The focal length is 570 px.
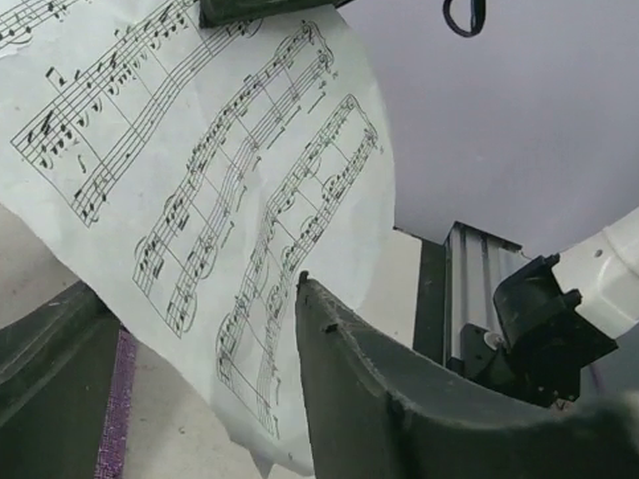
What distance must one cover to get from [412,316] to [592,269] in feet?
0.701

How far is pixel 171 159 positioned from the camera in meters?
0.176

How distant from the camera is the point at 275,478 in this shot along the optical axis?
0.440 meters

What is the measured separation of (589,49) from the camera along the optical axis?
69.2 centimetres

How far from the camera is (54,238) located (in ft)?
0.411

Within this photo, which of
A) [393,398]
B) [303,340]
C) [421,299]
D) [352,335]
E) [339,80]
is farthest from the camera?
[421,299]

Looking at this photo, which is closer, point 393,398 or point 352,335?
point 393,398

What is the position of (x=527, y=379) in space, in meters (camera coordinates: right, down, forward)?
(0.166, 0.114, 0.505)

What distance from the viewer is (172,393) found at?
0.466 metres

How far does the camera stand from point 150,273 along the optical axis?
15.0cm

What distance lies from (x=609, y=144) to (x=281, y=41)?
0.616m

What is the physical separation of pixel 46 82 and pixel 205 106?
72 millimetres

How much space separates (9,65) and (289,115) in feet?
0.432

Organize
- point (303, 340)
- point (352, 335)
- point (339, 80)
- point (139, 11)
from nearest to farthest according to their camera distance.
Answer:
point (352, 335), point (303, 340), point (139, 11), point (339, 80)

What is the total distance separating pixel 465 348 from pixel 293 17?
17.76 inches

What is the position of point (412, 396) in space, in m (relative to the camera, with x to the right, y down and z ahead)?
(0.011, 0.020, 0.076)

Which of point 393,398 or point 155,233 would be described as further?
point 155,233

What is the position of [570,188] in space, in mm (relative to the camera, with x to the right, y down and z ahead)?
(311, -65, 781)

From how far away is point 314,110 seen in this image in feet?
0.842

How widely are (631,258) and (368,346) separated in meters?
0.421

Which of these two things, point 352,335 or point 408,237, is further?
point 408,237

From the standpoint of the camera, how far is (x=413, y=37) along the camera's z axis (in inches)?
28.06

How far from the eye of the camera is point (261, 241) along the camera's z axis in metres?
0.213
